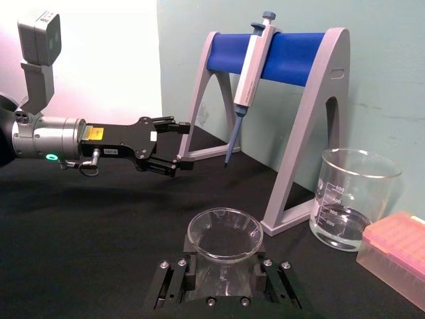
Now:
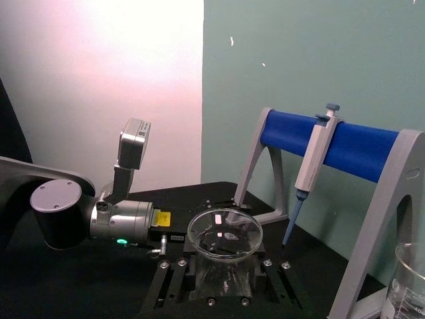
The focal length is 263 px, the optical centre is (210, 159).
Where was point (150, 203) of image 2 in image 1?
[79, 118]
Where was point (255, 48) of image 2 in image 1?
out of view
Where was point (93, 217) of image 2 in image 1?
[14, 131]
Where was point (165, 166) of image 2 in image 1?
[123, 113]
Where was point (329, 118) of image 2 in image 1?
[264, 27]
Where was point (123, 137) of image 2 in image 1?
[19, 22]
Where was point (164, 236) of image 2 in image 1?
[96, 150]
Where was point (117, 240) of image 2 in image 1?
[46, 156]
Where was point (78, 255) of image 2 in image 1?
[20, 188]
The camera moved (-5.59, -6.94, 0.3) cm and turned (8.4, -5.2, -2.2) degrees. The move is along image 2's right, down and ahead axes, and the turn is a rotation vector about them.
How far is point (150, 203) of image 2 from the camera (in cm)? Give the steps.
Same point in image 1: (79, 118)
Lens distortion: small
Without the rotation = (79, 118) rotated by (-8.4, 5.2, 2.2) degrees = (110, 153)
Parallax in y = 153 - 203 = -50 px
Pixels from centre = 153 - 159 = -6 px
Depth = (focal length * move down - pixels from centre * move ahead) / parallax = (263 * (-6.94) - (-6) * 0.3) / (-50) = (-1825.22 - (-1.8)) / (-50) = -1823.42 / (-50) = 36.5 cm
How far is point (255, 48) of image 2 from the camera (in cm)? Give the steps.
Same point in image 1: out of view, so can't triangulate
Depth ~ 71.1 cm
